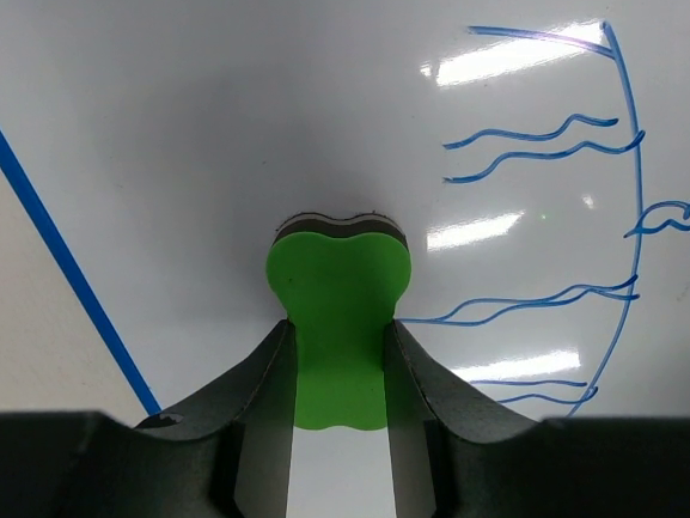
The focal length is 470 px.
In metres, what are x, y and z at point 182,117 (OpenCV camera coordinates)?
(-0.047, -0.041, 0.137)

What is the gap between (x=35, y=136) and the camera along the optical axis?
14.1 centimetres

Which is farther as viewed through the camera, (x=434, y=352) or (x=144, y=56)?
(x=434, y=352)

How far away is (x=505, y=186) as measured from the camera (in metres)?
0.139

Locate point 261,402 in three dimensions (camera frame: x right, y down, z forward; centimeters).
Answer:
(-1.5, 2.5, 8.2)

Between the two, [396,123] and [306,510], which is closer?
[396,123]

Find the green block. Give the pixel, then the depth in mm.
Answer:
(339, 291), 133 mm

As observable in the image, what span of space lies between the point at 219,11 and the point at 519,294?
0.122m

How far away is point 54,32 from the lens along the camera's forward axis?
129 mm

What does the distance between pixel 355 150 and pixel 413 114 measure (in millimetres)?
19

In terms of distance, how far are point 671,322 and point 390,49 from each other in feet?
0.423

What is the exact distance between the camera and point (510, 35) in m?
0.122

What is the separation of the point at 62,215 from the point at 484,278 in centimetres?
13.8

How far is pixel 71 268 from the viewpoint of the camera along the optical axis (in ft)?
0.518

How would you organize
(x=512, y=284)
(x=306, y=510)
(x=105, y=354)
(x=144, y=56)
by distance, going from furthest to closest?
(x=306, y=510), (x=105, y=354), (x=512, y=284), (x=144, y=56)

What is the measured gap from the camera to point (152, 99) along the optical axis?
0.135m

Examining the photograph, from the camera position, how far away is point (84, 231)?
6.03 inches

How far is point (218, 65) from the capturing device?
0.427 ft
